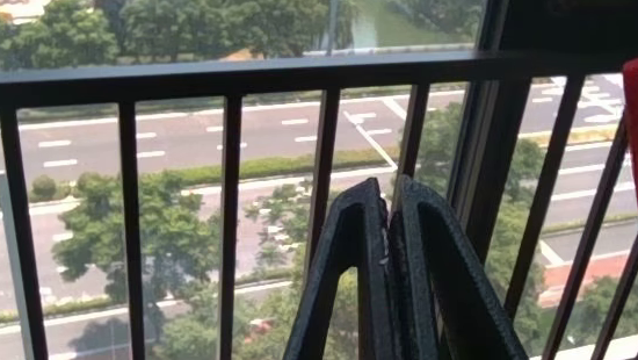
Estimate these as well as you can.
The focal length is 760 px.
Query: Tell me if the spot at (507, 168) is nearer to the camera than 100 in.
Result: Yep.
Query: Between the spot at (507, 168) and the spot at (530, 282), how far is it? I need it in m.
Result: About 0.263 m.
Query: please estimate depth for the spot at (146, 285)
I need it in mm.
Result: About 1064 mm.
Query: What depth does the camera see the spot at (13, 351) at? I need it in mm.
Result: About 1044 mm.
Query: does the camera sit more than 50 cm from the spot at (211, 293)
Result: Yep.
